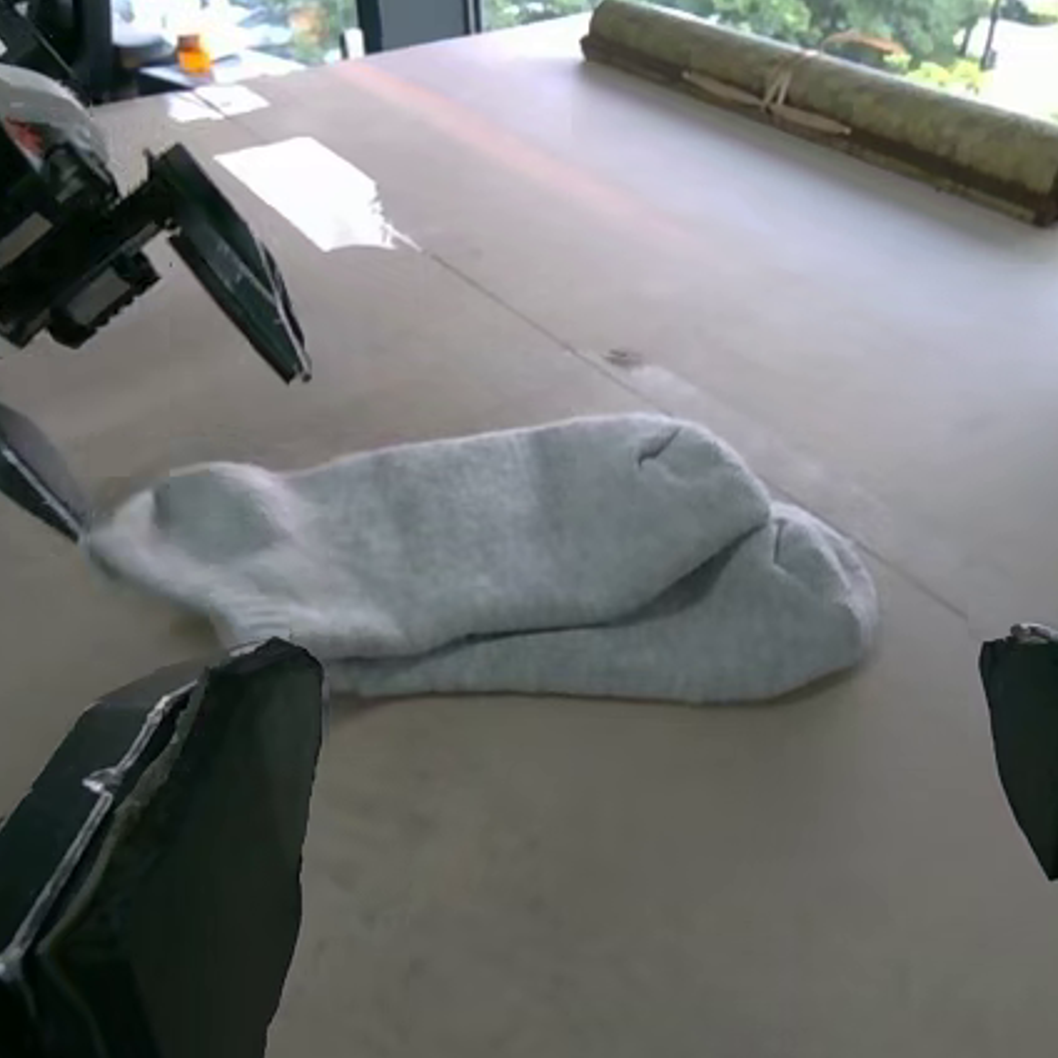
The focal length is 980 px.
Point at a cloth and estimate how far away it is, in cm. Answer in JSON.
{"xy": [610, 555], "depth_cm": 25.3}
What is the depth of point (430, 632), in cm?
24.2
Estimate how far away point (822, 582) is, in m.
0.25
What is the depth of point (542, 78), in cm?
62.0
